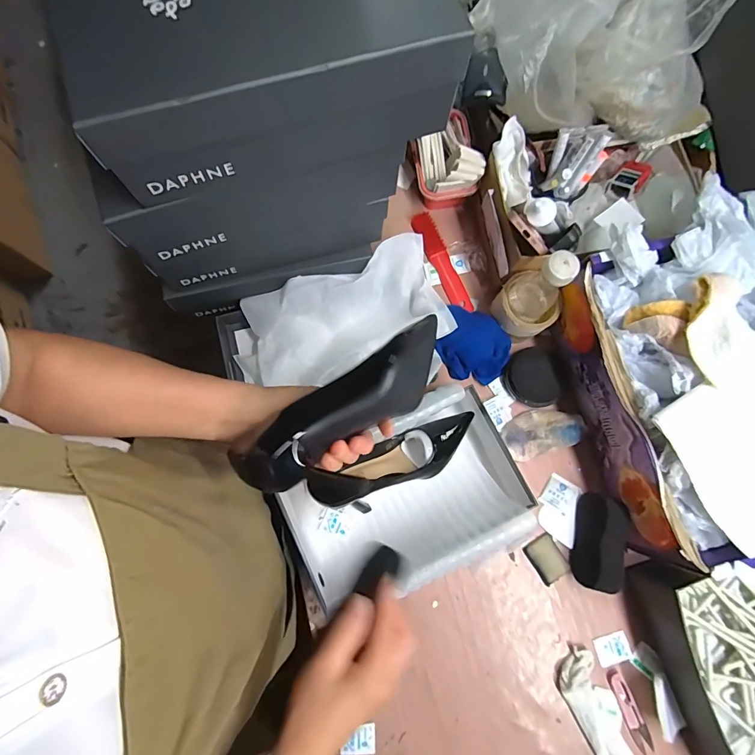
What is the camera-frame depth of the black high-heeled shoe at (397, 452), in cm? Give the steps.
Opposite edges: (307, 488), (467, 430)
Real span across the view ≈ 24.1 cm
Apparent span = √((467 - 307)² + (488 - 430)²) = 170 px
Focal length ≈ 400 px
Depth = focal length × real span / apparent span = 400 × 24.1 / 170 = 56.7 cm
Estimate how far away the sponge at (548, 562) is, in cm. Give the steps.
Opposite edges: (534, 539), (560, 578)
Real span across the view ≈ 6.9 cm
Apparent span = √((560 - 534)² + (578 - 539)²) = 47 px
Depth = focal length × real span / apparent span = 400 × 6.9 / 47 = 58.7 cm
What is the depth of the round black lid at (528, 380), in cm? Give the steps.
Opposite edges: (535, 346), (535, 408)
Real span across the view ≈ 9.8 cm
Apparent span = 408 - 346 = 62 px
Depth = focal length × real span / apparent span = 400 × 9.8 / 62 = 63.2 cm
